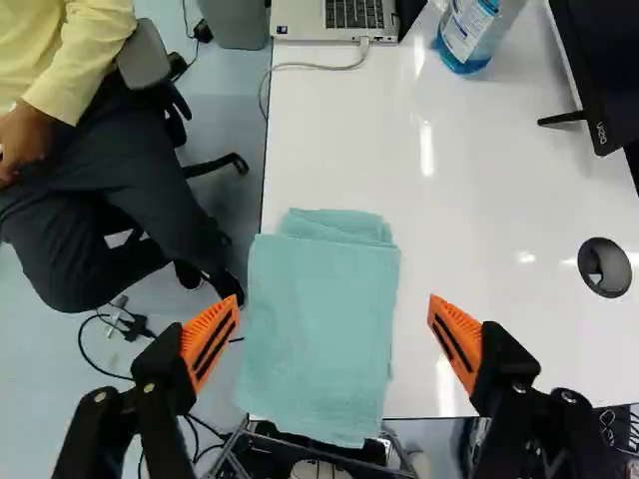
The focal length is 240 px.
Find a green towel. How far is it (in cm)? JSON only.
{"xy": [319, 324], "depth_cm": 29.7}
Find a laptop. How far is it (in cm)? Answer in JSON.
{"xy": [349, 15], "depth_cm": 41.1}
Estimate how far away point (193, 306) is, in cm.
104.4
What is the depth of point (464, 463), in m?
0.926
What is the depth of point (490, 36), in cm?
33.9
